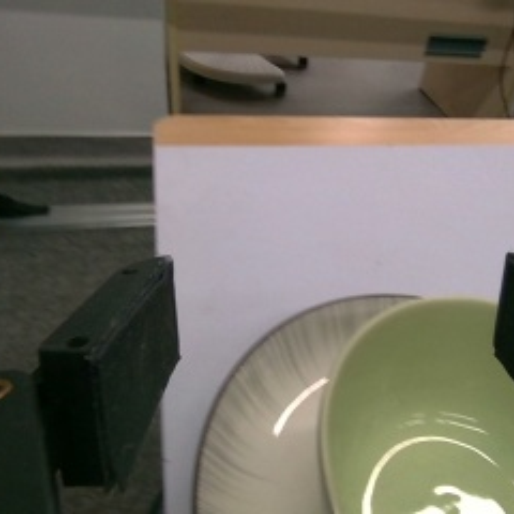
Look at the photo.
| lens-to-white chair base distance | 169.7 centimetres |
